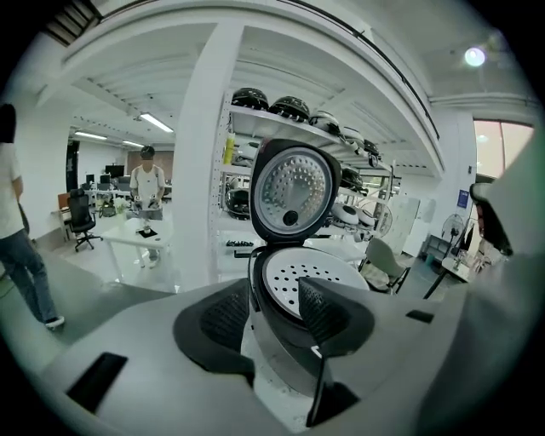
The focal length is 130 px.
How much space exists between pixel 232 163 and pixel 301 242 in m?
0.838

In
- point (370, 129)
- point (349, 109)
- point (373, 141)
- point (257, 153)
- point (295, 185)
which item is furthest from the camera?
point (373, 141)

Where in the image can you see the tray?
(294, 275)

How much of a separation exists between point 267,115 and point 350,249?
1.937 meters

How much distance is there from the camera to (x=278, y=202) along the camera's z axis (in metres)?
0.329

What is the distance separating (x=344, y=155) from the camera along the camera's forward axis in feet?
4.506

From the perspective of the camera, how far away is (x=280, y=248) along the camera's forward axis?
35.3 centimetres

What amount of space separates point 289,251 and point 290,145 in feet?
0.856

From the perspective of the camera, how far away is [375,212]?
179.21 inches

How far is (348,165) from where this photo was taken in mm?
1754

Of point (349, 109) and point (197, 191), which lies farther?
point (349, 109)

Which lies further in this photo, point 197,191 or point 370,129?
point 370,129

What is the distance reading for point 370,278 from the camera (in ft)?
3.539

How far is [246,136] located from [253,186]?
1346 millimetres

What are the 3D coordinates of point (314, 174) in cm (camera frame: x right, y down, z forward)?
(11.5, -11.8, 32.7)

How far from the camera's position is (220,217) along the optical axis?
3.581 feet

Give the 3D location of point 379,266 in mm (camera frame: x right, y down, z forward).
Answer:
(1039, 466, 990)

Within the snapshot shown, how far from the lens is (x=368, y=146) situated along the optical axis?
3.695 feet
